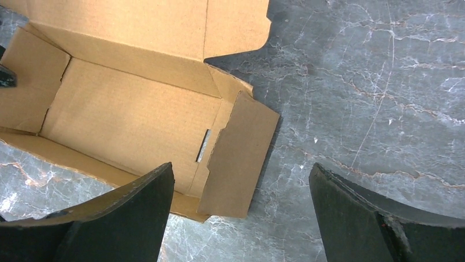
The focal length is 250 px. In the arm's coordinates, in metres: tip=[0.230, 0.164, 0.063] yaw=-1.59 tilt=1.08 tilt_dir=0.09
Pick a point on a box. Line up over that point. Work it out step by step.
Box: at (116, 104)
Going straight down, the gripper lands at: (251, 171)
Error right in the picture ≈ -0.134 m
Error up in the picture ≈ 0.065 m
Picture right, in the arm's axes = (cos(yaw), sin(yaw)) = (cos(-1.59), sin(-1.59)) = (-0.019, -1.000)
Picture up, in the arm's axes = (-sin(yaw), cos(yaw)) = (1.000, -0.019)
Move = error right * picture right + error up * picture up = -0.134 * (-0.019, -1.000) + 0.065 * (1.000, -0.019) = (0.068, 0.133) m
Goal = tip + move = (0.230, 0.164) + (0.068, 0.133) = (0.298, 0.297) m
Distance to move = sqrt(0.068^2 + 0.133^2) = 0.149 m
Lined up to begin with (within 0.02 m)? 0.149 >= 0.02, so no
